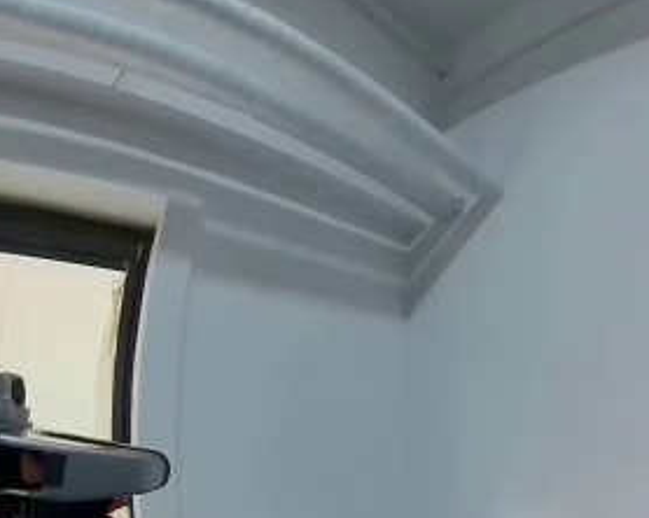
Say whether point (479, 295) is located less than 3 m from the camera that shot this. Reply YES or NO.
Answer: YES
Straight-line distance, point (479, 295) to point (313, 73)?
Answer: 0.95 m
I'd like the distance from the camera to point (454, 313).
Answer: 1.37 m
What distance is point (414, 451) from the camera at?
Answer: 1.32 m
